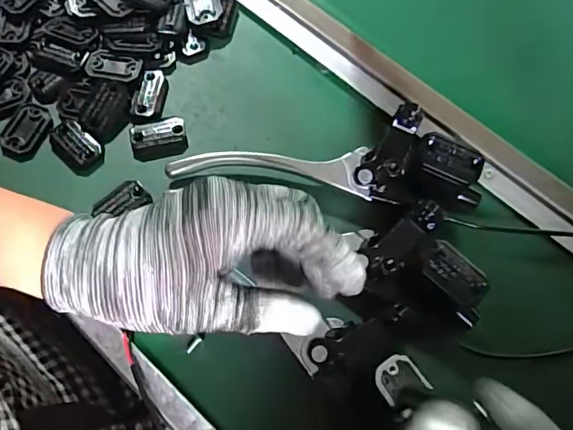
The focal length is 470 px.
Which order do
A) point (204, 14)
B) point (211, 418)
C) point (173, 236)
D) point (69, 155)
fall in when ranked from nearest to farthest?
point (173, 236) → point (211, 418) → point (69, 155) → point (204, 14)

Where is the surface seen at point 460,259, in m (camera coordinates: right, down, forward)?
(0.104, 0.027, 0.301)

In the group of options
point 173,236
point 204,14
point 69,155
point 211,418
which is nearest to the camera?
point 173,236

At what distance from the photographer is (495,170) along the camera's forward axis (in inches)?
14.34

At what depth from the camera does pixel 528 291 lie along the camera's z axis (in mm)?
340

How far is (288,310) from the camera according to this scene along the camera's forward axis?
0.228m

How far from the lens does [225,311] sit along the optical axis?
219 mm

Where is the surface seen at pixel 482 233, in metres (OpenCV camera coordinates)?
(0.133, 0.013, 0.341)

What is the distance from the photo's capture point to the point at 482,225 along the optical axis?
344 millimetres

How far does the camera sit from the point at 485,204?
0.353 metres

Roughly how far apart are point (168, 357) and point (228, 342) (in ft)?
0.130

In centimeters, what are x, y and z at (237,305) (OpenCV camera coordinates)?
(-2.4, 4.2, 22.1)

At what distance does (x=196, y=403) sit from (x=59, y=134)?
0.217 m

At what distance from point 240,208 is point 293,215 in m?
0.025

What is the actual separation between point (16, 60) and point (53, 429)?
27.7 centimetres

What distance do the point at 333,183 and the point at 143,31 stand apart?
7.58 inches

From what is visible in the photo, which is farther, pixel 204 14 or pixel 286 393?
pixel 204 14

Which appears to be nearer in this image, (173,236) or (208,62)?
(173,236)

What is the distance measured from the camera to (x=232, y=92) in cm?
37.7

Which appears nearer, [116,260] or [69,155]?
[116,260]

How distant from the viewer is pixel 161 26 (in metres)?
0.371

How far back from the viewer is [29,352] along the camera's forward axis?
0.352 m

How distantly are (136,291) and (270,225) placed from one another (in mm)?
67
